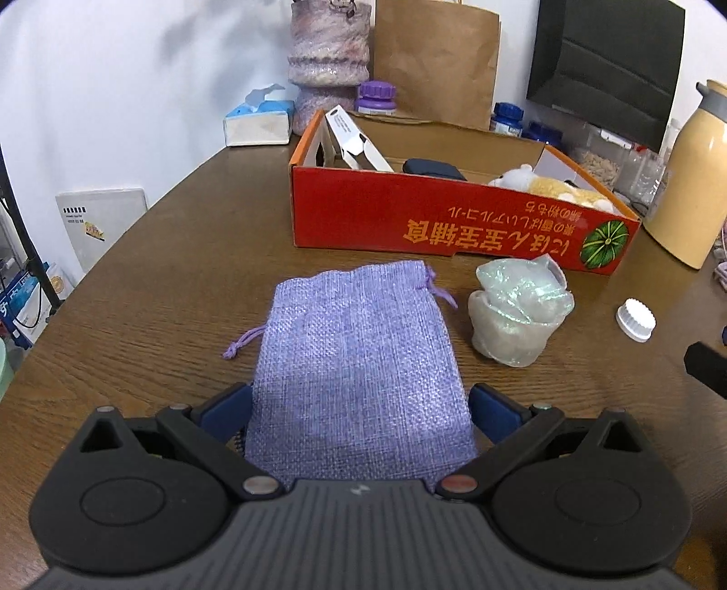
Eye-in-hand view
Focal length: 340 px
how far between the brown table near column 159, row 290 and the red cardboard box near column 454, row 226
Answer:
approx. 23 centimetres
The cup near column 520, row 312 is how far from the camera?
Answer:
approx. 17 centimetres
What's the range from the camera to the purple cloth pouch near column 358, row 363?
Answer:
approx. 15 centimetres
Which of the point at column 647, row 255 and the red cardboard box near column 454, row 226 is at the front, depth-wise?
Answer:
the red cardboard box near column 454, row 226
